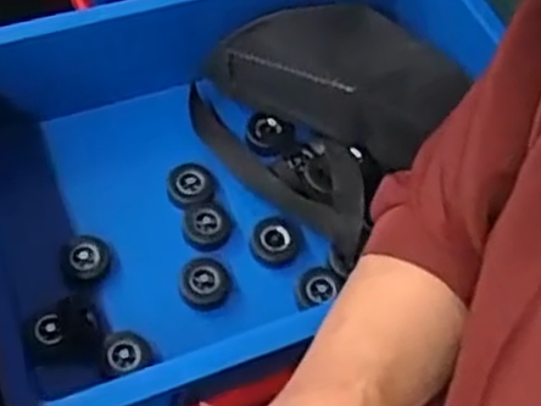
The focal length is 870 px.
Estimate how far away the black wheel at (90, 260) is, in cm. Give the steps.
Opposite edges: (60, 260), (113, 260)
True span ≈ 4.0 cm
Span in the image = 113 - 60 = 53 px
Depth = focal length * true span / span in the image = 870 * 4.0 / 53 = 65.7 cm
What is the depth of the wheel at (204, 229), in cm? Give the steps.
Opposite edges: (183, 226), (231, 226)
True span ≈ 3.9 cm
Span in the image = 231 - 183 = 48 px
Depth = focal length * true span / span in the image = 870 * 3.9 / 48 = 70.7 cm
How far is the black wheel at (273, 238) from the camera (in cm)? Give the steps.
Opposite edges: (275, 216), (275, 267)
True span ≈ 3.9 cm
Span in the image = 267 - 216 = 51 px
Depth = focal length * true span / span in the image = 870 * 3.9 / 51 = 66.5 cm
